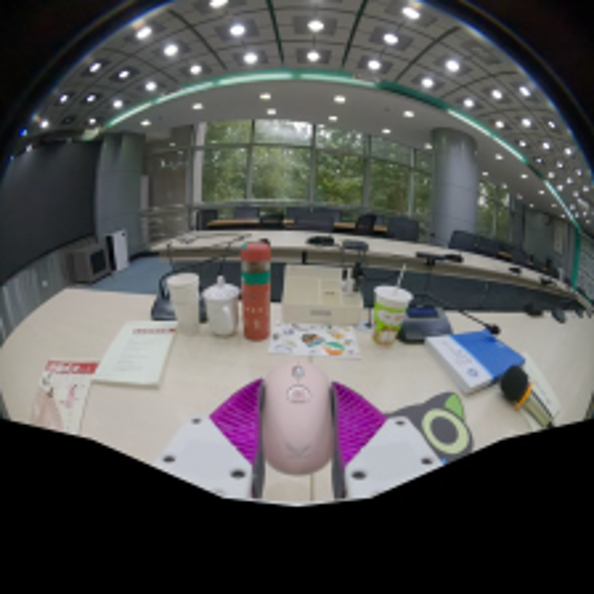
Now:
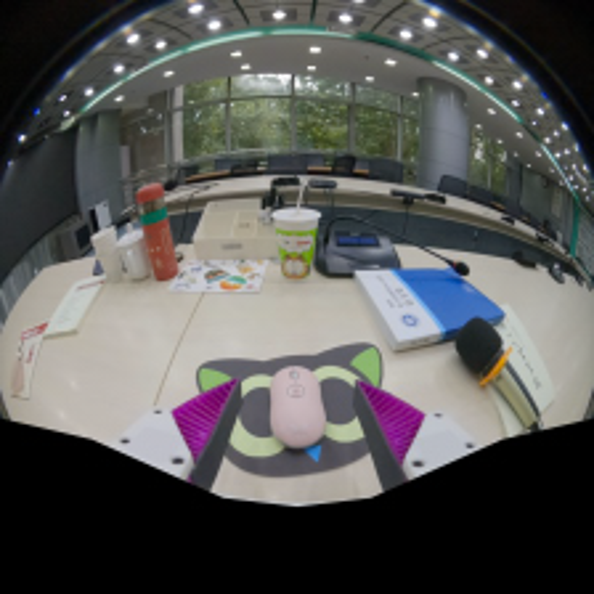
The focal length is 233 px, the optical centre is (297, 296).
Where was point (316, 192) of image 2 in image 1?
[351, 253]
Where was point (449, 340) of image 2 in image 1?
[495, 383]
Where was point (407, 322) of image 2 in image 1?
[471, 374]
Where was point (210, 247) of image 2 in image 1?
[300, 312]
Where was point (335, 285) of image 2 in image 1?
[413, 349]
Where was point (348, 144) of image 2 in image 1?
[362, 198]
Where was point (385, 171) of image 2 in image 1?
[402, 228]
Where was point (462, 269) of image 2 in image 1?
[495, 329]
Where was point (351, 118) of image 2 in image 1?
[367, 172]
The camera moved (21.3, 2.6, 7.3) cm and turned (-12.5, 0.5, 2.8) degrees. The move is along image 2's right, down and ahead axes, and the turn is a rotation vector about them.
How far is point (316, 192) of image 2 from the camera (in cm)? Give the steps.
Same point in image 1: (351, 253)
Lens distortion: too large to triangulate
Depth ≈ 143.6 cm
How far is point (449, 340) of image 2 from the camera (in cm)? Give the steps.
Same point in image 1: (495, 383)
Lens distortion: too large to triangulate
Depth ≈ 32.7 cm
